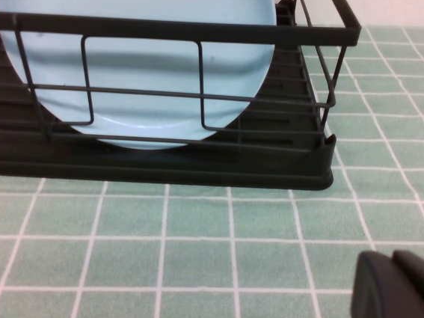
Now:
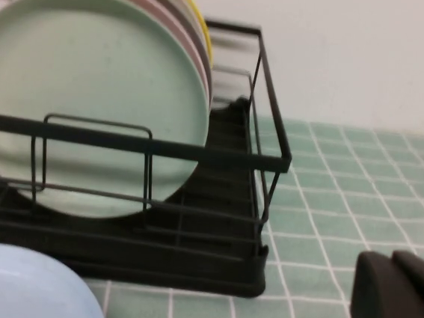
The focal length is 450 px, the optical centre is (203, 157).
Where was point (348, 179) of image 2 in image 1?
[414, 80]
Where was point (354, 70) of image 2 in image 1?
out of view
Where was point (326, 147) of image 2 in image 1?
[388, 50]
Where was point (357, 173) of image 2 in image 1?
out of view
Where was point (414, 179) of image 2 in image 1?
out of view
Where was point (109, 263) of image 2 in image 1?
[165, 174]
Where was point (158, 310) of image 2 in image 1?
[219, 217]
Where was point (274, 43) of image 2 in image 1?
out of view
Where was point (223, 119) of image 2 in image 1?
hidden
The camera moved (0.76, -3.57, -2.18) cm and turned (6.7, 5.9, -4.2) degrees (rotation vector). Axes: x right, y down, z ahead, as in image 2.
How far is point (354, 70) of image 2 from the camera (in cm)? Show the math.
Match in image 1: out of view, so can't triangulate
Depth ≈ 61.1 cm
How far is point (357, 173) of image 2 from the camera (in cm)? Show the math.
Match in image 1: out of view, so can't triangulate
Depth ≈ 56.7 cm
